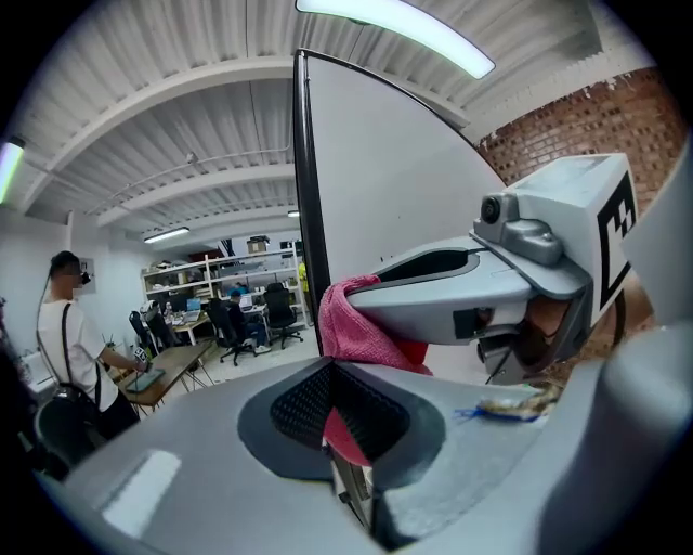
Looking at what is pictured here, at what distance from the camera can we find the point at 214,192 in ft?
6.52

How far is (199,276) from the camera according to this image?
8.748 feet

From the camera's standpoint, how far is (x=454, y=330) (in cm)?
8.0

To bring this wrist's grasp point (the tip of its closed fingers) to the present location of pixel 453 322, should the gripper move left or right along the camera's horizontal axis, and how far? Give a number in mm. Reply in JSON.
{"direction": "right", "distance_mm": 48}

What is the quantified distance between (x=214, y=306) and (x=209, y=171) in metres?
1.87

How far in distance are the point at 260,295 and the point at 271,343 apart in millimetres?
920

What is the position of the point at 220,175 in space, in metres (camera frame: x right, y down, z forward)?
(-1.677, -1.336, 1.614)

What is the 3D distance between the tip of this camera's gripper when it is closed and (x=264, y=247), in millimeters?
3539

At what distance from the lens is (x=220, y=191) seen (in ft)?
6.61

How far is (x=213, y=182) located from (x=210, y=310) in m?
1.81

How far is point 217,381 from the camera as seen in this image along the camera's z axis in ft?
5.30

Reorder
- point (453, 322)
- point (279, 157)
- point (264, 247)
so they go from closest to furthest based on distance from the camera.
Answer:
point (453, 322) → point (279, 157) → point (264, 247)

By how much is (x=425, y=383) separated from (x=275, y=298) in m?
3.12

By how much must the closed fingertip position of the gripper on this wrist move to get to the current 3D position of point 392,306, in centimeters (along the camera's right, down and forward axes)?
(1.7, -3.7, -2.0)

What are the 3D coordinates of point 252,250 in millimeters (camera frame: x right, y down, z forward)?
(-1922, -527, 2996)

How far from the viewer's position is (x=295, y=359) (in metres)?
2.12

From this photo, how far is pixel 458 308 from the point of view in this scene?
2.94 inches

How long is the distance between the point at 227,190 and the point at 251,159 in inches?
32.37

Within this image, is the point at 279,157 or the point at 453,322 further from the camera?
the point at 279,157

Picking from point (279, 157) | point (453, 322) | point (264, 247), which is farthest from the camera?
point (264, 247)

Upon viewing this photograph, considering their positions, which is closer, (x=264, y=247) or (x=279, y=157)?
(x=279, y=157)

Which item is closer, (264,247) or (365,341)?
(365,341)

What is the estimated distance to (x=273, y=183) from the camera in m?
2.30

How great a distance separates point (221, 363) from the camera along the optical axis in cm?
200.5

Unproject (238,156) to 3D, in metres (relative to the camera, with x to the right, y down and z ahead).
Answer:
(-1.317, -1.446, 1.485)

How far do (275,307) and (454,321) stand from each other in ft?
10.29
